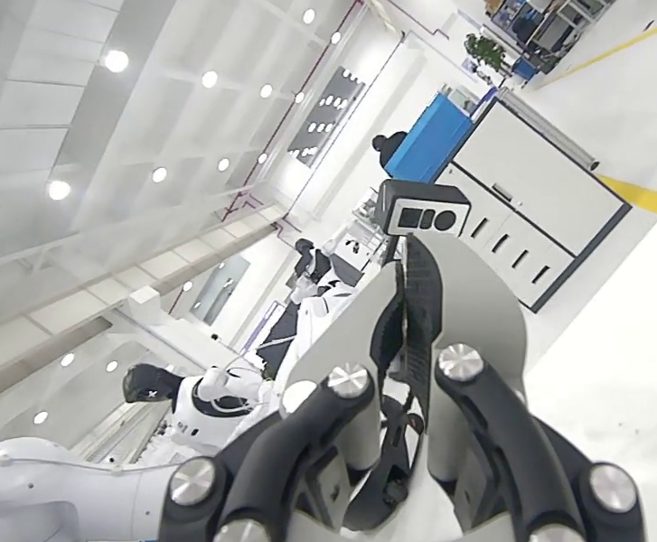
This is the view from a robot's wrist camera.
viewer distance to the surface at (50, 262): 471 cm
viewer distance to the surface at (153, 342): 564 cm
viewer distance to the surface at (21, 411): 500 cm
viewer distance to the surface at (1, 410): 479 cm
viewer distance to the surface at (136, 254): 590 cm
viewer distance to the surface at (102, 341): 552 cm
